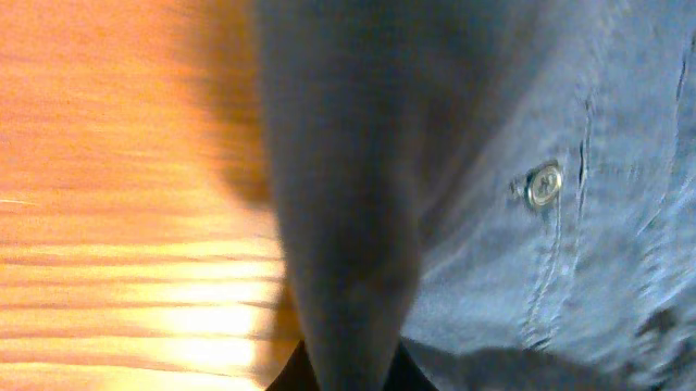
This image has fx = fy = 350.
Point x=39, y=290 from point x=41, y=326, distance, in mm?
about 16mm
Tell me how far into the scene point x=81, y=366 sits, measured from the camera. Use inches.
about 6.1in
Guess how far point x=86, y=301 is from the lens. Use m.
about 0.150m
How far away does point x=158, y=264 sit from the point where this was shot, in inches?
about 5.9in
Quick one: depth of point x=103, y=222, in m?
about 0.144m
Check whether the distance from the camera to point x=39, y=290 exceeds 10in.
no
